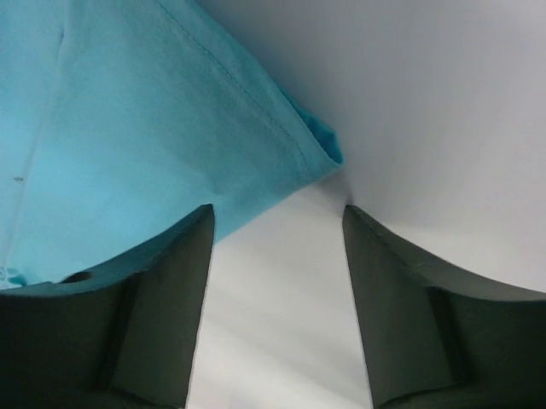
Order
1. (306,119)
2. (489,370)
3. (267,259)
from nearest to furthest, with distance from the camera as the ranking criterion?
1. (489,370)
2. (306,119)
3. (267,259)

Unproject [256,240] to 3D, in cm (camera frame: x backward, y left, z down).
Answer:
(-17.1, 1.1, 1.7)

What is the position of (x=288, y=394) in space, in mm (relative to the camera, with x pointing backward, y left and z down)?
(-283, -10, 160)

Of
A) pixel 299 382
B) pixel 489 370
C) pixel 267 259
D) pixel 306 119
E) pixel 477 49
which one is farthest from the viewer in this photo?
pixel 299 382

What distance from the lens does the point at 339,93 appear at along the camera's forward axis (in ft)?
0.367

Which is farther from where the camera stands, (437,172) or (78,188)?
(78,188)

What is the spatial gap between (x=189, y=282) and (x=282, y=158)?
0.202 ft

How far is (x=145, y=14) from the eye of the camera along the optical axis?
0.122 meters

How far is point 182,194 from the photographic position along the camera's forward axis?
173 millimetres

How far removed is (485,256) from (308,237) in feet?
0.244

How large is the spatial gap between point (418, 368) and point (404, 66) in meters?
0.084

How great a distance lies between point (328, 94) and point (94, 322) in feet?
0.310

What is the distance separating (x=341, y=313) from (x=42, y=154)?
0.195 metres

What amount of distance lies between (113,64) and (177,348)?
0.382ft

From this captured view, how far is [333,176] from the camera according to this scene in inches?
5.28

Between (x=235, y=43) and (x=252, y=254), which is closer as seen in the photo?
(x=235, y=43)

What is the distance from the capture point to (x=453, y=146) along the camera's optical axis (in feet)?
0.367

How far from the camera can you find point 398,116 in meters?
0.111

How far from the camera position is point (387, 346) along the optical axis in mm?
98

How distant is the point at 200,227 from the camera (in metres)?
0.131

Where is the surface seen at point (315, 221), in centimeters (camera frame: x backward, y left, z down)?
(-15.2, -1.7, 0.7)

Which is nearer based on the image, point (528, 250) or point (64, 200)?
point (528, 250)

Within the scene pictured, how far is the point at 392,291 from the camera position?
0.093m
